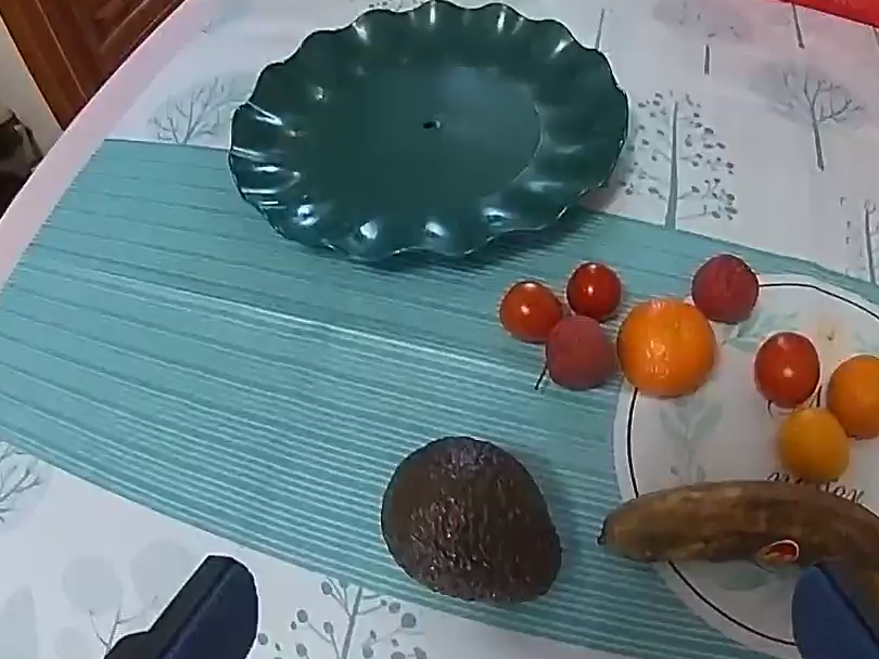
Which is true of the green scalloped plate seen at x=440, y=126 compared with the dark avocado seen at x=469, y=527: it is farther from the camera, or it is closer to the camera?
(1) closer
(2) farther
(2) farther
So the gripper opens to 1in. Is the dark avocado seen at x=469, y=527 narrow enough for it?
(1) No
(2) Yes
(1) No
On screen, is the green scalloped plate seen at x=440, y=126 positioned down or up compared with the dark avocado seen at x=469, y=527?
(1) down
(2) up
(2) up
